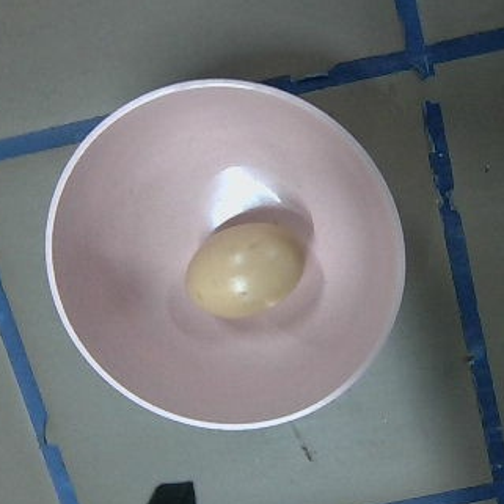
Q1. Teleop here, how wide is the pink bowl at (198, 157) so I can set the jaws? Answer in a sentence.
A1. In reality, the pink bowl at (198, 157) is 5.5 inches wide.

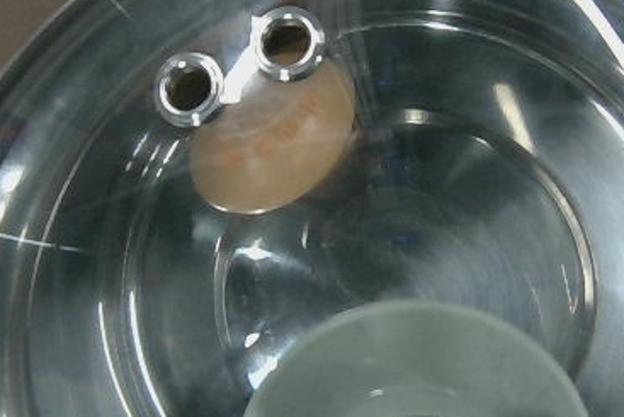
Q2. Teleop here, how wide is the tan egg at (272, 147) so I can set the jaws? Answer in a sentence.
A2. In reality, the tan egg at (272, 147) is 1.5 inches wide.

